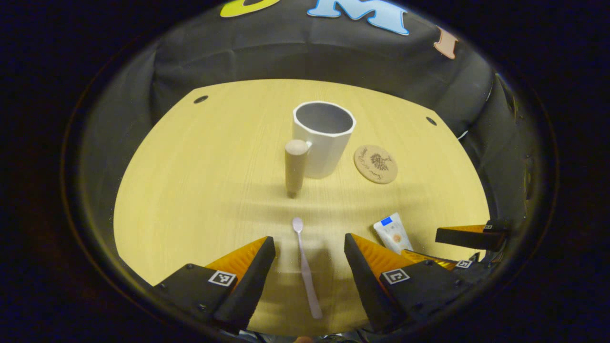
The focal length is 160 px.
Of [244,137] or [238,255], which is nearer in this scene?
[238,255]

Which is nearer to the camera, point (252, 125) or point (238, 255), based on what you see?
point (238, 255)

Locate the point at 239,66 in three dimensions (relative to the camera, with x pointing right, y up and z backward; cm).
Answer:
(-26.1, 49.4, -41.7)

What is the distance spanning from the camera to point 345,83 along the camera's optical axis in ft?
1.613

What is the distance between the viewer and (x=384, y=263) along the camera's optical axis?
8.0cm

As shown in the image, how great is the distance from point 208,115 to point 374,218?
1.477ft

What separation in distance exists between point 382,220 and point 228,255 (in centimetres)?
19.6

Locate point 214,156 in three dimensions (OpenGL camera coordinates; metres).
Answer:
(-0.165, 0.039, -0.241)

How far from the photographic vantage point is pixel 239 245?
166mm

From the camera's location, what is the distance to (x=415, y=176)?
0.832 ft

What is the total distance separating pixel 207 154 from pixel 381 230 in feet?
1.059

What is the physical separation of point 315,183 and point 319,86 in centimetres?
41.5

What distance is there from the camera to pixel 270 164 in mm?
241

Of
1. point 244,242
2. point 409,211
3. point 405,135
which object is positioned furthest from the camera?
point 405,135

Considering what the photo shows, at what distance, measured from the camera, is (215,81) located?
18.35 inches

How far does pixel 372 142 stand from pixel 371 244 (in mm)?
253

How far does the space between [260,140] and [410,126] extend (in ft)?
1.412

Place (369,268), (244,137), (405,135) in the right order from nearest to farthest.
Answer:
(369,268) → (244,137) → (405,135)

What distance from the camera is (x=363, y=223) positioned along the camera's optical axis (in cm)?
19.9

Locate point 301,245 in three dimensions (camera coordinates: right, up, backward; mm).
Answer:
(-4, -100, -173)

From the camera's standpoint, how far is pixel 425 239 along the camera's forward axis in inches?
7.08

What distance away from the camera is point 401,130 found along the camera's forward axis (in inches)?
13.50
